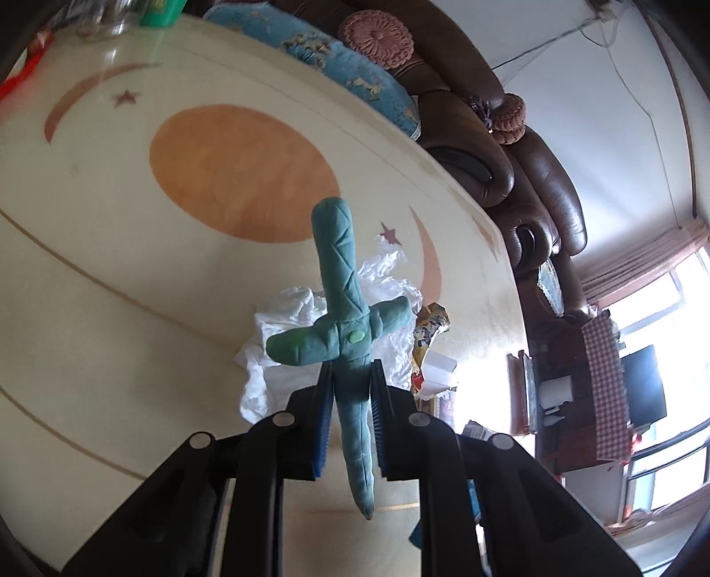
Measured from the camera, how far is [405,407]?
8.7 centimetres

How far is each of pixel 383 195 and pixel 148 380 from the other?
0.338 metres

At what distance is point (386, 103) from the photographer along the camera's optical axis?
75.7cm

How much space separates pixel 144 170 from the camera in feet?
0.509

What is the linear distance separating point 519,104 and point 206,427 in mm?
1891

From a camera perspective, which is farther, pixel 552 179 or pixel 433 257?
pixel 552 179

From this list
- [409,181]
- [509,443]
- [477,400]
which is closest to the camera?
[509,443]

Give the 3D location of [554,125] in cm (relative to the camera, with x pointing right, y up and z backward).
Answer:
(142.1, 122.3, -121.5)

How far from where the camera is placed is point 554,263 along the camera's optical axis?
1756mm

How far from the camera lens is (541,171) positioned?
4.411 ft

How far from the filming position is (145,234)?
0.146 metres

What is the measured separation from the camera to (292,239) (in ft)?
0.745

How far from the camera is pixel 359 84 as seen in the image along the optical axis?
702 millimetres

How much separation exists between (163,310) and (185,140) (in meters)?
0.167

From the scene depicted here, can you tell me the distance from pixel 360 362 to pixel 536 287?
5.276 feet

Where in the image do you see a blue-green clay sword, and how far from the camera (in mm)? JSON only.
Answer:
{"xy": [342, 301], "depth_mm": 95}

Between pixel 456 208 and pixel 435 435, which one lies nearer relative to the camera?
pixel 435 435

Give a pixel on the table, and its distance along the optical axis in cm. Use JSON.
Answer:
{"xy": [133, 266], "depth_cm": 13.5}

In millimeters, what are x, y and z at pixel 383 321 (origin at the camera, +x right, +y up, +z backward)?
(12, -8, -107)
